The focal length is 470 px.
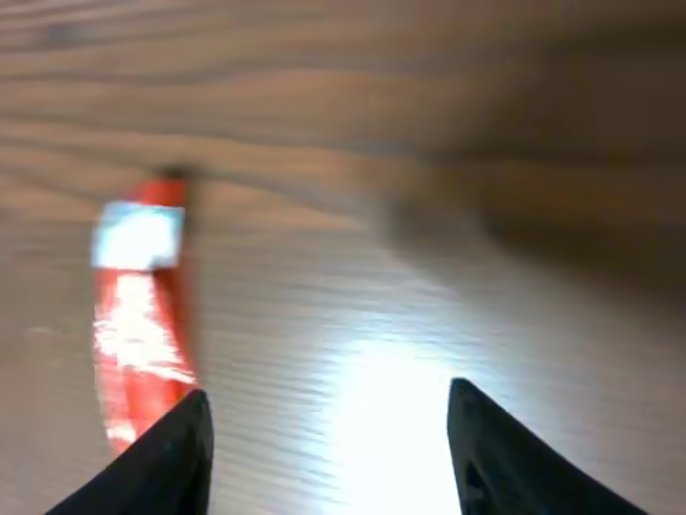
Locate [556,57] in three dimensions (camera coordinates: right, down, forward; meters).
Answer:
(0.056, -0.052, 0.124)

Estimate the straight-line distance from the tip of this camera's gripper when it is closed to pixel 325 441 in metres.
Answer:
0.074

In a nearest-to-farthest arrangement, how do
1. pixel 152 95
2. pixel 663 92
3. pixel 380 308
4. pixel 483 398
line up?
pixel 483 398 → pixel 663 92 → pixel 380 308 → pixel 152 95

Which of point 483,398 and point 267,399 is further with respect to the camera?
point 267,399

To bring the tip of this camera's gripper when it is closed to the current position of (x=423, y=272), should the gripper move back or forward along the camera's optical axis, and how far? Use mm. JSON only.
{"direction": "forward", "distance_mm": 48}

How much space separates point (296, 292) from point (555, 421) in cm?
8.7

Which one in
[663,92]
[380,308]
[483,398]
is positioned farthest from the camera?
[380,308]

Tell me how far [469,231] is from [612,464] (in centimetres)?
7.5

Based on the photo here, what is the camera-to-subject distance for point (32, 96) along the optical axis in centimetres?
19.4

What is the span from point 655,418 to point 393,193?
0.093 m

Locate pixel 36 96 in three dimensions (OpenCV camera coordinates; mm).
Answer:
(-133, -70, 192)

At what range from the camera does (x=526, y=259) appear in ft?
0.435

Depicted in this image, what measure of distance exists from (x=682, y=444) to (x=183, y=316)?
0.158m

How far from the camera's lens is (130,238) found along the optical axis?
0.518 ft

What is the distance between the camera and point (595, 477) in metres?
0.133

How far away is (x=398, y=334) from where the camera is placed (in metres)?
0.148

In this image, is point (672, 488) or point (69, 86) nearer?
point (672, 488)

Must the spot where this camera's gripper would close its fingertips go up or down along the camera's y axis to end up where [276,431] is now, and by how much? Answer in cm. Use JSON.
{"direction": "down", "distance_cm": 2.9}

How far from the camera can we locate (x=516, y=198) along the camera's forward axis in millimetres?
131

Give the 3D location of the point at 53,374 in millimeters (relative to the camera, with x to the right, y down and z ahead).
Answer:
(-136, 55, 210)

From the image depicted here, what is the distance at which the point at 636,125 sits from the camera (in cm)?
12.0

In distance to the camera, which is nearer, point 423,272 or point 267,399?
point 423,272

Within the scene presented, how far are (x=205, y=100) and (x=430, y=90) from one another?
8.0 centimetres

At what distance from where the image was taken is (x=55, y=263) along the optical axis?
20.1 centimetres

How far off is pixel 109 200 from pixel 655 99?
0.186 m

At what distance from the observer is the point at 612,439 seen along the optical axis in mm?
131

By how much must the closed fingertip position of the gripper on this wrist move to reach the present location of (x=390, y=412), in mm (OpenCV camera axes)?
(21, 16, 58)
